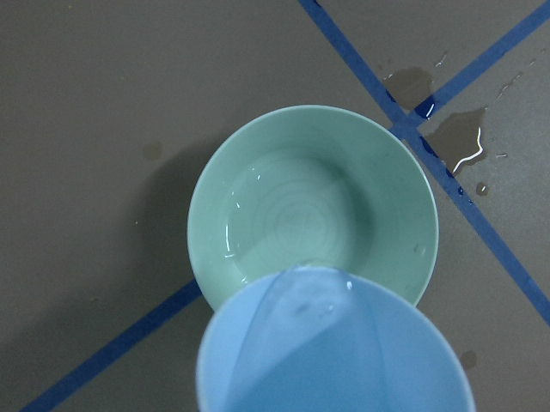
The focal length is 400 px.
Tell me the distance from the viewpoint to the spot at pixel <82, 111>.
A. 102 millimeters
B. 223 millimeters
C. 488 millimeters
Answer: B
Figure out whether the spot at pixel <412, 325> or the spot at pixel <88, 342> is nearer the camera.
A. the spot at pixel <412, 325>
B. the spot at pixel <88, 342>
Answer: A
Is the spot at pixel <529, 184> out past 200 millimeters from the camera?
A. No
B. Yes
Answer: B
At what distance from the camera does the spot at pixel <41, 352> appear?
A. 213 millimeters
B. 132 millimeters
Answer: A
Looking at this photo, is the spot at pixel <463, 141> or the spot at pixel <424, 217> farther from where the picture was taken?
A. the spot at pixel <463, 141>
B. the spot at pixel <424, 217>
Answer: A
